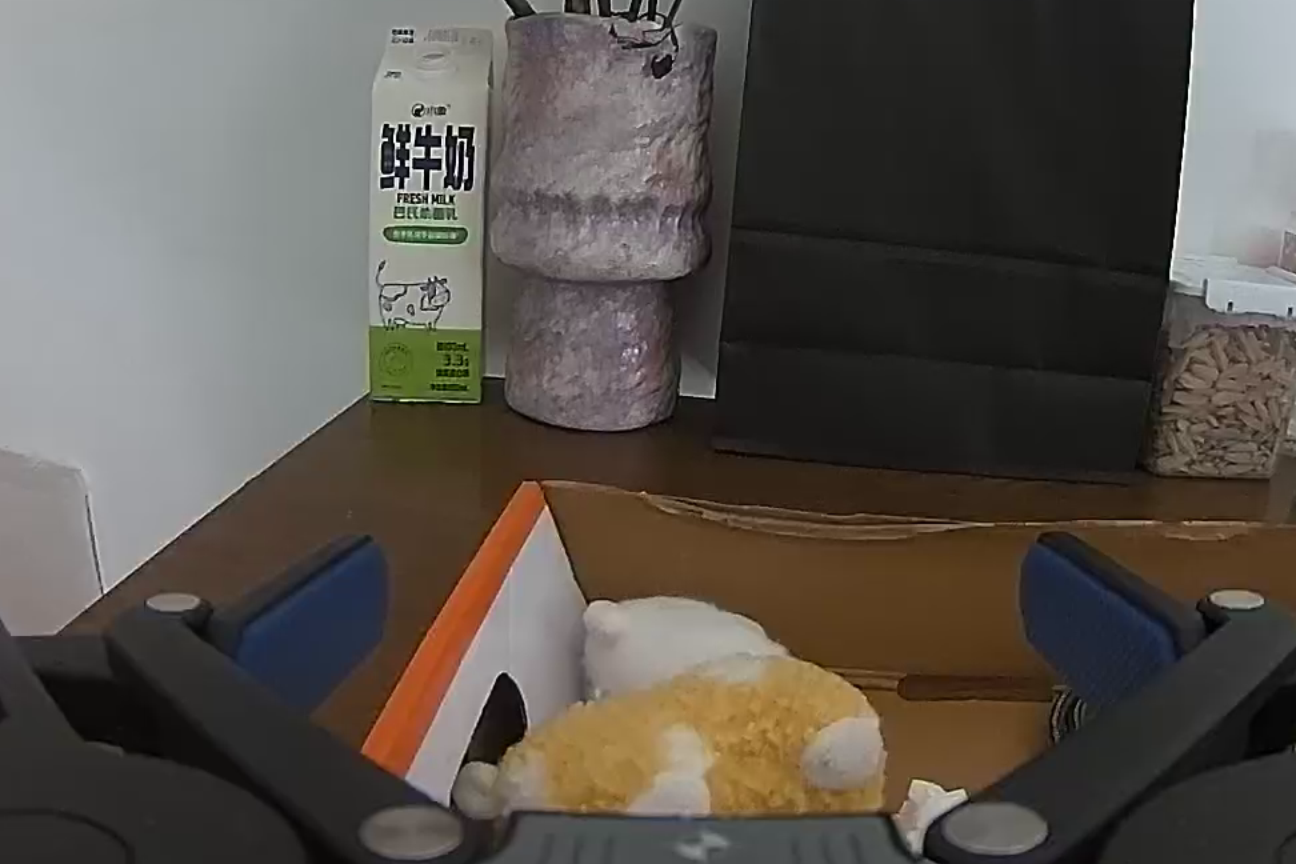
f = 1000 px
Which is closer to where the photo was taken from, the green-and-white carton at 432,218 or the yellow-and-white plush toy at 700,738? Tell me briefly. The yellow-and-white plush toy, it seems.
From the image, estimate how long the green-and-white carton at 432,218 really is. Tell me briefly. Probably 23.2cm.
